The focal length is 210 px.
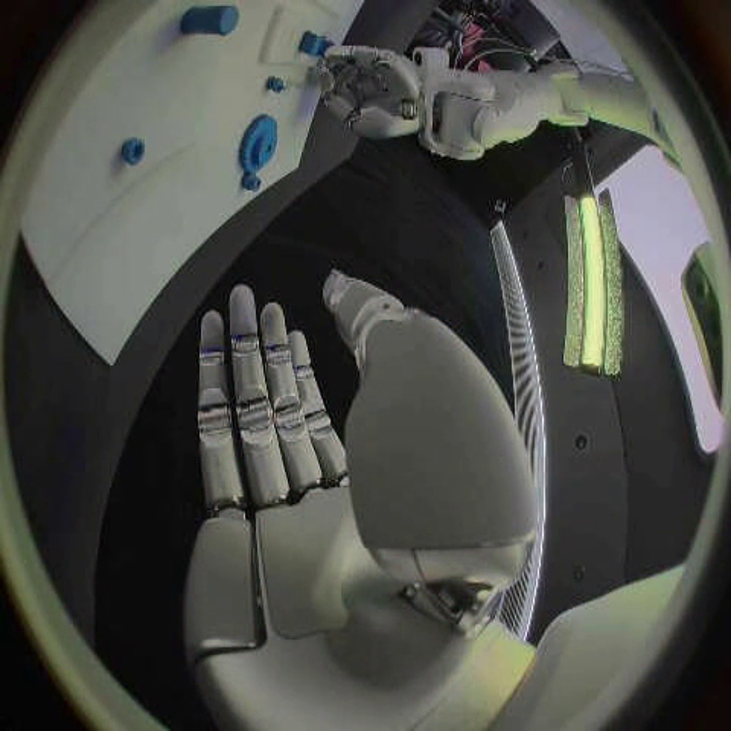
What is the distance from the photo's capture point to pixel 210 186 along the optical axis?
14.6cm

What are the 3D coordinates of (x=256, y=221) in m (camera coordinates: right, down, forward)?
(-0.180, -0.201, 0.297)

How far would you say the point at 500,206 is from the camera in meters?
1.996

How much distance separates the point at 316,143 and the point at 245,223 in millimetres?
198

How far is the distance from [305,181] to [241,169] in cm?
25.8

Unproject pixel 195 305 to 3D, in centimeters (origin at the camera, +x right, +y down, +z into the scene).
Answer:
(-23.7, -6.8, 23.3)

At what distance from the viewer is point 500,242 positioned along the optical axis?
215.8 centimetres

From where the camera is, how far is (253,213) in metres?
0.275

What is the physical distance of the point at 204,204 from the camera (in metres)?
0.153

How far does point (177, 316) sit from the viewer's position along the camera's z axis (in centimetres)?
19.9

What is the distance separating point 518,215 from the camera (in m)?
1.853

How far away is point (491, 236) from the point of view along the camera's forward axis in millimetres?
2326

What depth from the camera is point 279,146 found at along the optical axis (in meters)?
0.212

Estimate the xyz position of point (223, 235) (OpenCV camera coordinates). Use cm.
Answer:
(-19.4, -14.7, 23.0)
